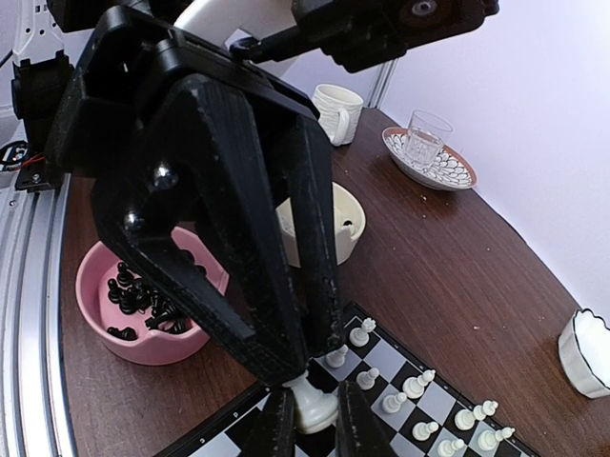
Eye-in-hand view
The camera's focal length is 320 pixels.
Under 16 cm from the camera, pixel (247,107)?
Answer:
yes
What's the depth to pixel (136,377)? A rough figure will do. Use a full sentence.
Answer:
In camera coordinates, pixel (136,377) has a depth of 21 cm.
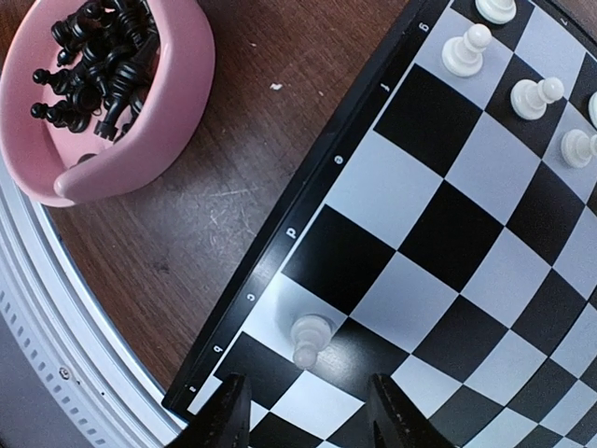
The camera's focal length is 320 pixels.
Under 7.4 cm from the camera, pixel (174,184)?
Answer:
no
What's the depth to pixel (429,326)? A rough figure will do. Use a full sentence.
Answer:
In camera coordinates, pixel (429,326) has a depth of 11 cm.
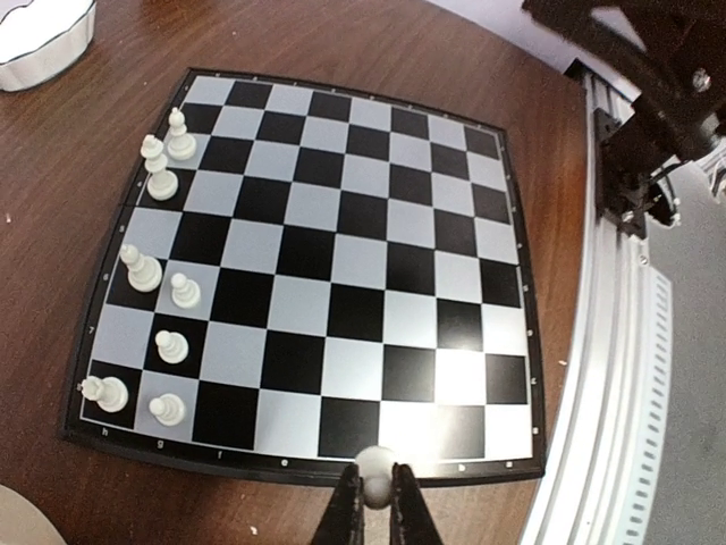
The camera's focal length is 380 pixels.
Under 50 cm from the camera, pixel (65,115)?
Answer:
yes
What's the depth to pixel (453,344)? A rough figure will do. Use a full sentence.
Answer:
In camera coordinates, pixel (453,344) has a depth of 22 cm.
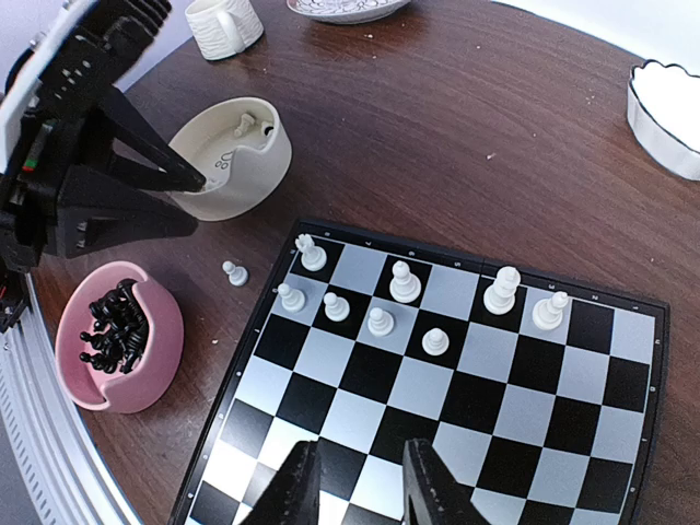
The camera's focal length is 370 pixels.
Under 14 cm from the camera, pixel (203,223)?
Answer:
no
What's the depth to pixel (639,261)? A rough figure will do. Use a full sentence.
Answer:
In camera coordinates, pixel (639,261) has a depth of 22 cm.
